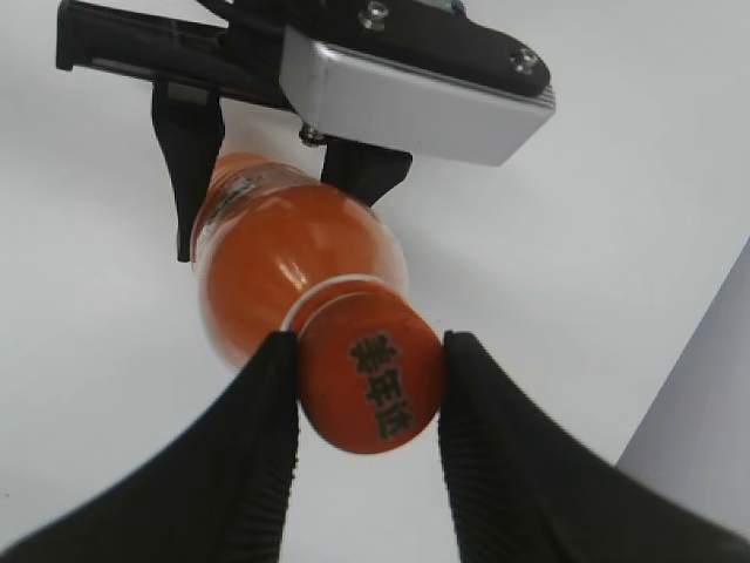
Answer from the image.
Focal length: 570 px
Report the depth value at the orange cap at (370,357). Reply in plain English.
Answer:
The camera's distance to the orange cap at (370,357) comes out to 4.2 inches.
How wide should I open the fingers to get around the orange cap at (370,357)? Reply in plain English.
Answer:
To fit around the orange cap at (370,357), the fingers should spread 1.1 inches.
